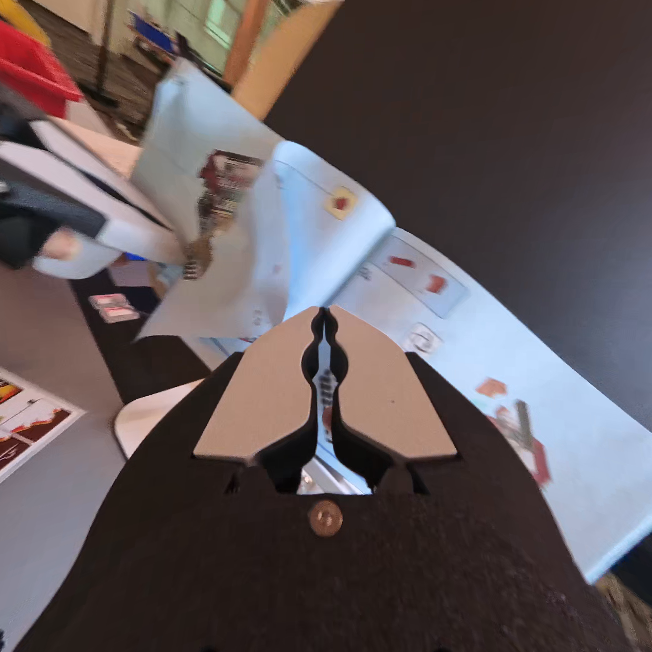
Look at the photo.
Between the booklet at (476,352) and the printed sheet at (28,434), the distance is 336 mm.
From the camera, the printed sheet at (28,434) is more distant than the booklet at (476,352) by 83 mm.
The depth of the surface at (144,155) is 198 mm.
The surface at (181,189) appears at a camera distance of 192 mm.
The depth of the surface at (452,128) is 149 mm.
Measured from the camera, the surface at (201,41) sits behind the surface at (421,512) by 4567 mm.
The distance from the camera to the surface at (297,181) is 157 mm.
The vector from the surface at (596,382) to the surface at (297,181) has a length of 182 mm.
